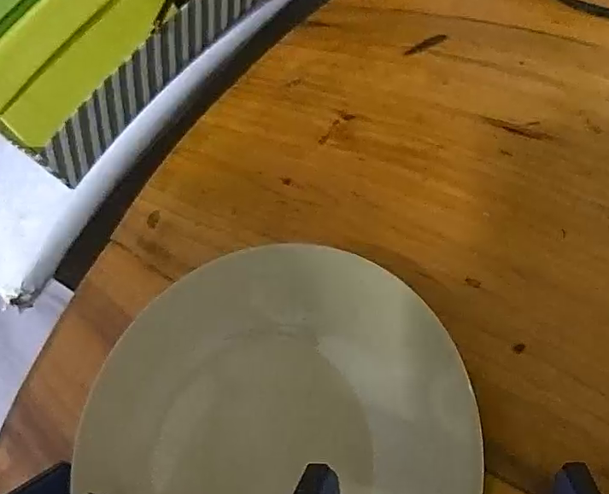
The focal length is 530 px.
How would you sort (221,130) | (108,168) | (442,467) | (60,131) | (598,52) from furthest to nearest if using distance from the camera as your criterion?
(108,168)
(60,131)
(221,130)
(598,52)
(442,467)

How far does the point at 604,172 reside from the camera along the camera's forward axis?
16.4 centimetres

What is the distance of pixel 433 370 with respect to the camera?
5.28 inches

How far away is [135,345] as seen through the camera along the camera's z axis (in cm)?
19.1

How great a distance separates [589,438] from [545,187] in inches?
3.55

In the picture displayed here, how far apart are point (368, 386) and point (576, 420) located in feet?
0.20

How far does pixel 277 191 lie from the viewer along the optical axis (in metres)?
0.23

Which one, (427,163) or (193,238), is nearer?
(427,163)

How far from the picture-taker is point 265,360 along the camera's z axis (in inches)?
6.62

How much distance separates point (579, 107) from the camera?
0.606 ft

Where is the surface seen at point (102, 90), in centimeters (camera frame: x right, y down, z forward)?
(-13.3, -10.3, 31.1)

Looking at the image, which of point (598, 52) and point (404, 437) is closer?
point (404, 437)

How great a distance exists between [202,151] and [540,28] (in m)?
0.18

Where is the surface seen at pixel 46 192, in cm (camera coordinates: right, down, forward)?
(-18.8, -4.5, 34.6)

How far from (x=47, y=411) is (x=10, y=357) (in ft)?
3.08

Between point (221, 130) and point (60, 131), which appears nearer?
point (221, 130)

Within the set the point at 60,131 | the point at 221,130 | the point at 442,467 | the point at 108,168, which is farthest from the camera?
the point at 108,168

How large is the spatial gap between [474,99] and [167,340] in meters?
0.16

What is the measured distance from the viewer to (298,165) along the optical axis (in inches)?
9.05

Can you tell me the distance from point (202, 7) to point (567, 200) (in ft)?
0.92

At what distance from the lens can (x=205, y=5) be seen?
0.33 meters

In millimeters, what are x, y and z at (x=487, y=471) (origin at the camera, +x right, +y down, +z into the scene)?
(49, 62, 129)

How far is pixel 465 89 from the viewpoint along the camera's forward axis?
21.5 cm
